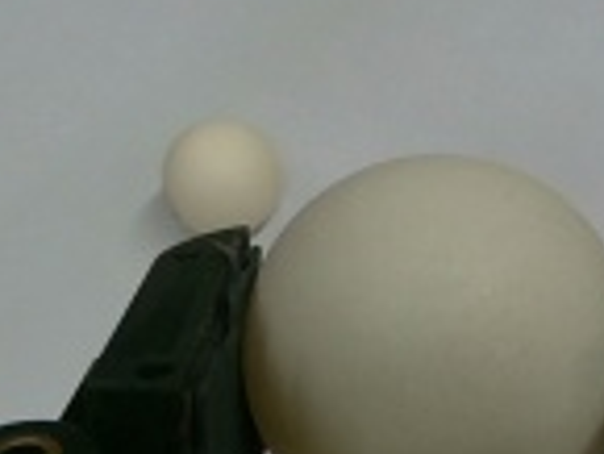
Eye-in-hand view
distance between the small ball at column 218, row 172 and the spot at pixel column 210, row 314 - 21.0 cm.
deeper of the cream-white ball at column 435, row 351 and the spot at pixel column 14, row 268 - The spot at pixel column 14, row 268.
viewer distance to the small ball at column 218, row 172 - 29.5 cm.
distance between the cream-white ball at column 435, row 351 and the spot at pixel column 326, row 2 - 32.4 cm.
